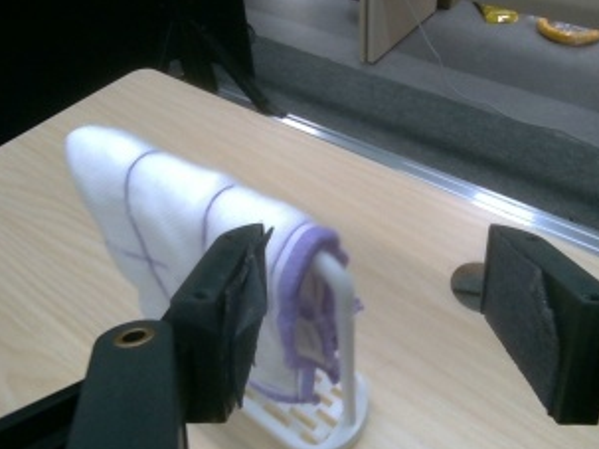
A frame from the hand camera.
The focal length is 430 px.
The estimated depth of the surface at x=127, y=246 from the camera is 0.21 m.
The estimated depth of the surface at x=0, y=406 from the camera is 0.33 m.
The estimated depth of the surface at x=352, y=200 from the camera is 0.43 m.
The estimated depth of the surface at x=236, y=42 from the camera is 1.53 m.
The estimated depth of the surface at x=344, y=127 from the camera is 1.48 m.
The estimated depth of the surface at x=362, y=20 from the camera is 1.60 m.
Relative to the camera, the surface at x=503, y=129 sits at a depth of 1.38 m.
